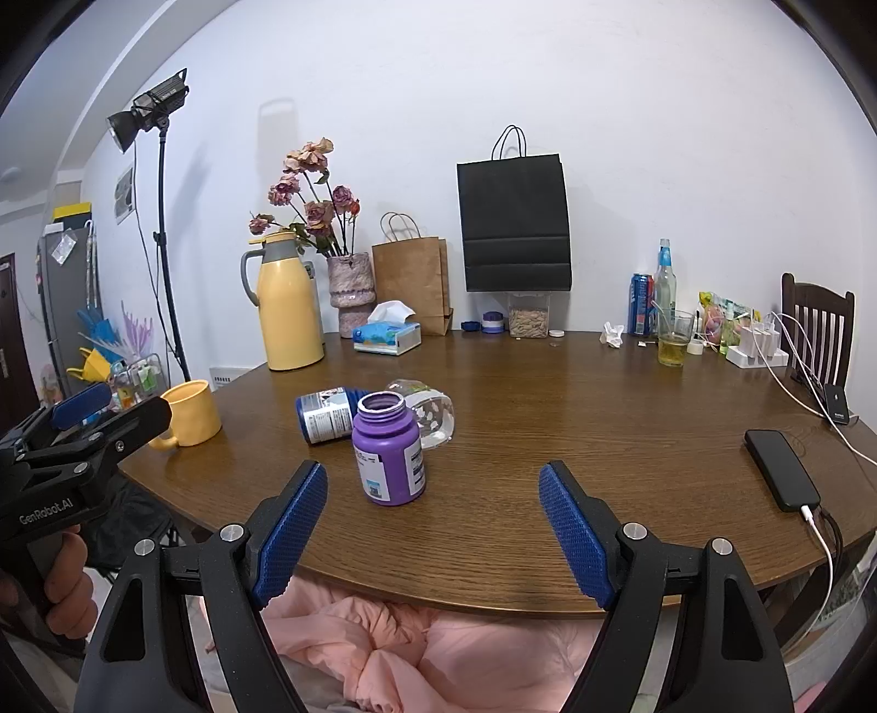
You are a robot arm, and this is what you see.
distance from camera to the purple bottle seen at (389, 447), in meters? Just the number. 0.276
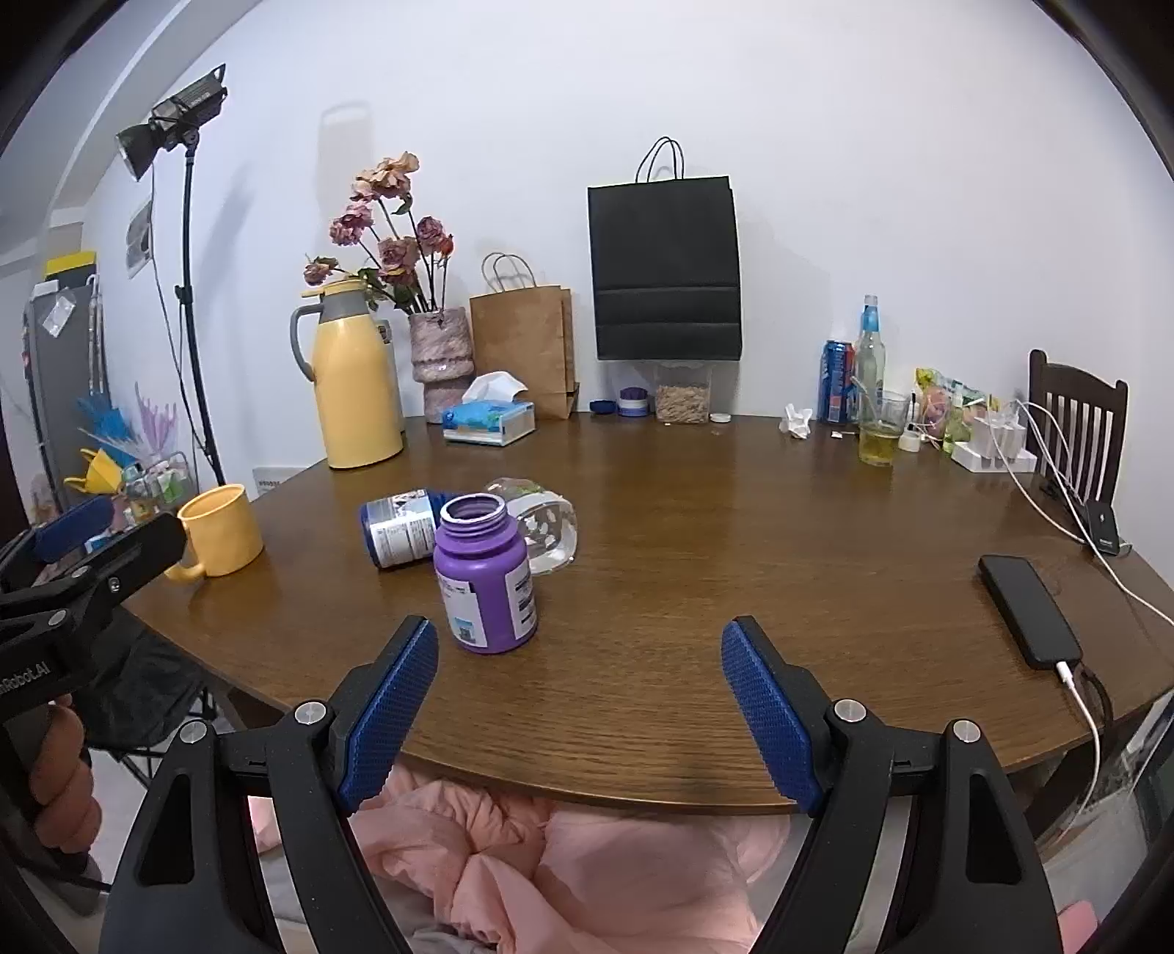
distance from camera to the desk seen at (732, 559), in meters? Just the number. 0.379
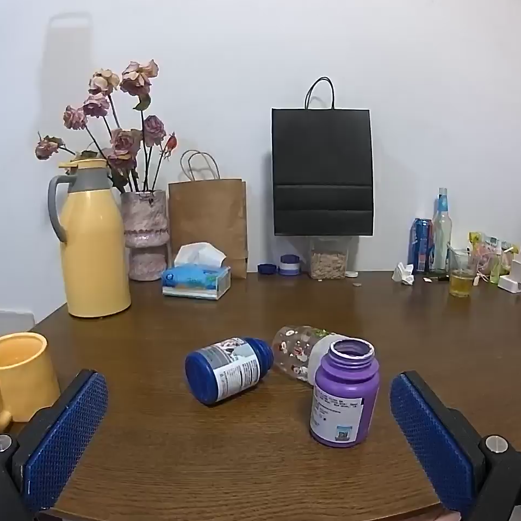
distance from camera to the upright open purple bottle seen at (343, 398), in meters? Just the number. 0.269
